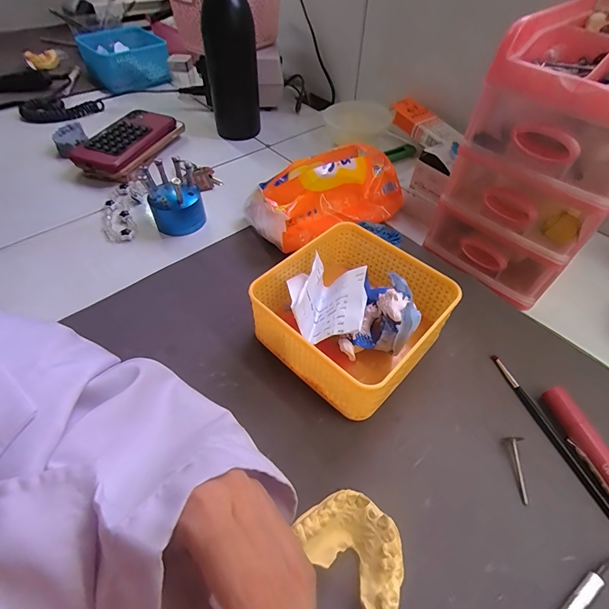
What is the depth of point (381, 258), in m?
0.273
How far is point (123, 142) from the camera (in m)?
0.491
